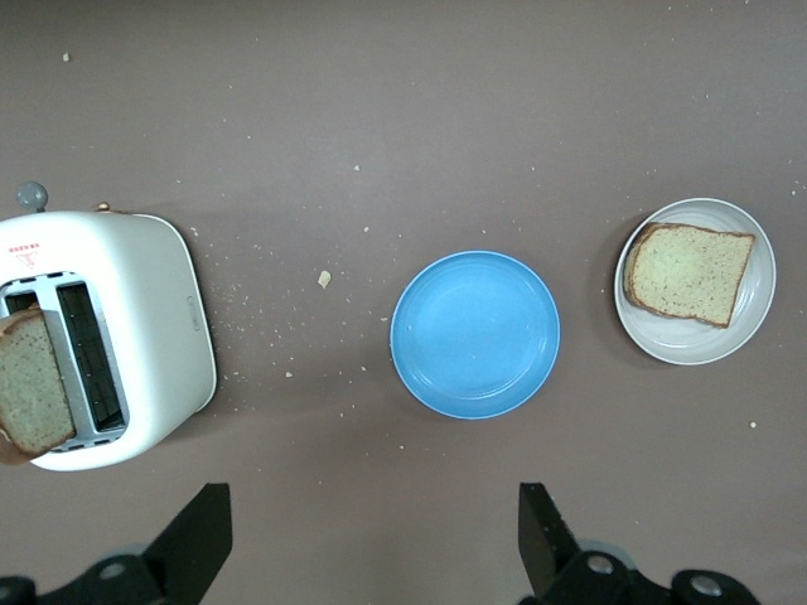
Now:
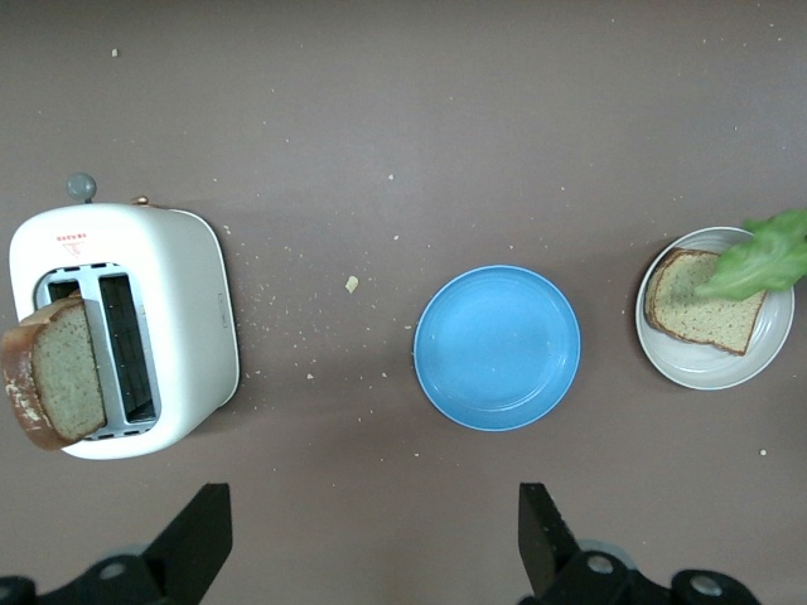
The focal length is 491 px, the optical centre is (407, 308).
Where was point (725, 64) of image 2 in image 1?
[692, 31]
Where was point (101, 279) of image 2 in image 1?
[59, 288]
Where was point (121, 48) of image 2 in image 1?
[72, 52]
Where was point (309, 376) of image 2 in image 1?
[288, 374]
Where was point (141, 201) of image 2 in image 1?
[102, 207]
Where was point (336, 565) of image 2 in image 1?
[328, 562]
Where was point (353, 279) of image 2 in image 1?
[325, 274]
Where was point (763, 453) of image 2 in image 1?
[753, 425]
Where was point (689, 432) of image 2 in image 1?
[676, 409]
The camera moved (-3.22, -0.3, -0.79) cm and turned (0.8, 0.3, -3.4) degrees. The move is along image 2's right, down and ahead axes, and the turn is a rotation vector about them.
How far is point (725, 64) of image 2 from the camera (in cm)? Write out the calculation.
In image 1: (692, 31)
Lens distortion: small
Without the rotation = (692, 31) rotated by (-0.8, -0.3, 3.4) degrees = (702, 58)
Disparity in x = 702 - 725 = -23 px
Pixels from centre = 702 - 407 = 295 px
Depth = (focal length * move right - pixels from centre * move ahead) / disparity = (491 * (-3.22) - 295 * (-0.79)) / (-23) = (-1581.02 - (-233.05)) / (-23) = -1347.97 / (-23) = 58.6 cm
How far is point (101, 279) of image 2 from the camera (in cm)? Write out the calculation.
In image 1: (59, 288)
Lens distortion: small
Without the rotation = (59, 288) rotated by (-0.8, -0.3, 3.4) degrees = (57, 274)
Disparity in x = 57 - 101 = -44 px
Pixels from centre = 57 - 407 = -350 px
Depth = (focal length * move right - pixels from centre * move ahead) / disparity = (491 * (-3.22) - (-350) * (-0.79)) / (-44) = (-1581.02 - 276.5) / (-44) = -1857.52 / (-44) = 42.2 cm
